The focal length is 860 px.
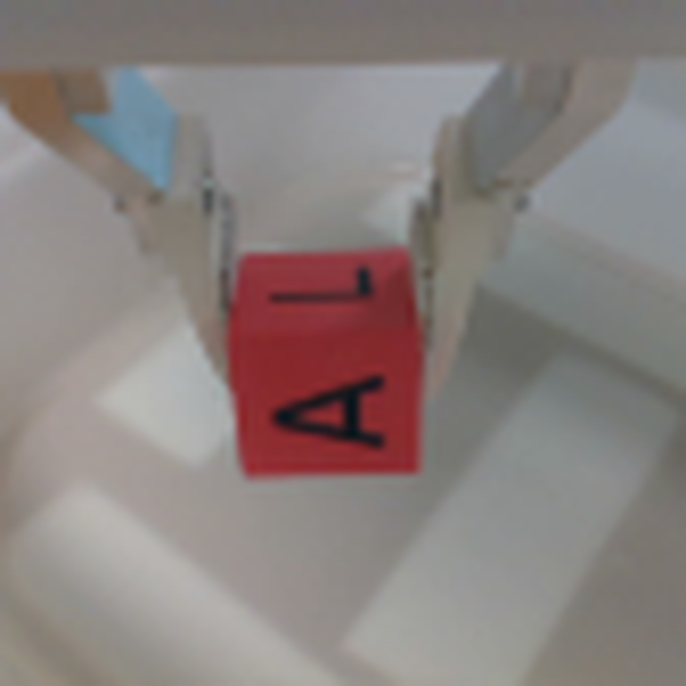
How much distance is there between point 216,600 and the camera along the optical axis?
0.885 feet

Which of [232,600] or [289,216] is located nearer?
[232,600]

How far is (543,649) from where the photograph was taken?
258 millimetres

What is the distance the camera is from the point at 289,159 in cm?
35.9

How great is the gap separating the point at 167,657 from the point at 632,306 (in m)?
0.211

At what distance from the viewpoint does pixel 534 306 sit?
1.104 feet

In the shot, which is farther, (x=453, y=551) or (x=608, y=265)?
(x=608, y=265)

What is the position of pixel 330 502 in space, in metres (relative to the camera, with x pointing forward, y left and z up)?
(0.288, 0.007, -0.053)

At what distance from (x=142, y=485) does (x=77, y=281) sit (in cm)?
7.6

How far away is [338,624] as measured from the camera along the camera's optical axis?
0.264 meters

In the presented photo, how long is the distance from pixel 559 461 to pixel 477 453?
28 mm

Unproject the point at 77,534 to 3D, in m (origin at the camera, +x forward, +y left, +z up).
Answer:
(0.283, 0.090, -0.063)

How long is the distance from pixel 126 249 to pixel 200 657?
14.5 centimetres

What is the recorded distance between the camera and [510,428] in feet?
0.997

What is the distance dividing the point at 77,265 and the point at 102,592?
0.366 ft

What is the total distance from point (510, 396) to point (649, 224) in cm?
9.3

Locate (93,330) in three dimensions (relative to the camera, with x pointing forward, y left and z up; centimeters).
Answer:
(32.0, 9.5, 0.5)

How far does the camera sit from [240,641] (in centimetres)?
26.2

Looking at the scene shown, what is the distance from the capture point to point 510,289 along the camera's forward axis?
34.2 cm

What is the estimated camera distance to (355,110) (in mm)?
357

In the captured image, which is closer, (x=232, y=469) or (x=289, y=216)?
(x=232, y=469)
